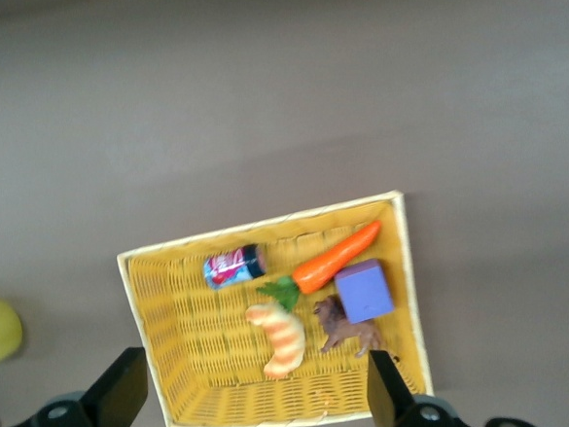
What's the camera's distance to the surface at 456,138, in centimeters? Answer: 49.9
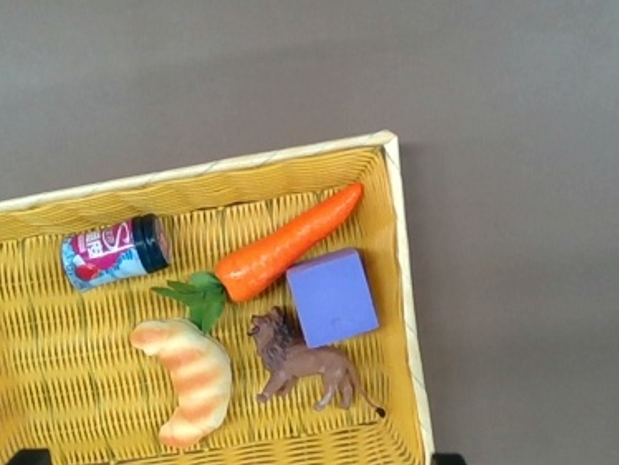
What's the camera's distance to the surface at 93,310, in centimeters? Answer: 56.0
